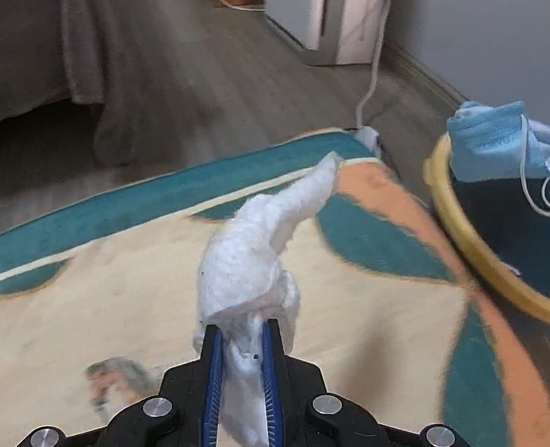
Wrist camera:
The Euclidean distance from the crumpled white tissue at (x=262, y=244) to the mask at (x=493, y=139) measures 0.167 m.
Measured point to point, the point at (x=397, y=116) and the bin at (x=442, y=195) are 0.642 m apart.
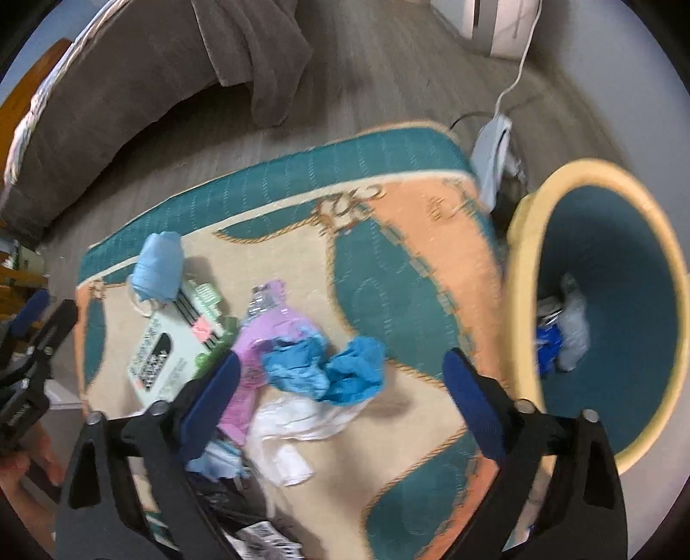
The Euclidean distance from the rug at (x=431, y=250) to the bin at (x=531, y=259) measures 0.066 m.
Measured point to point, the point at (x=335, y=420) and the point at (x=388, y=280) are 0.099 m apart.
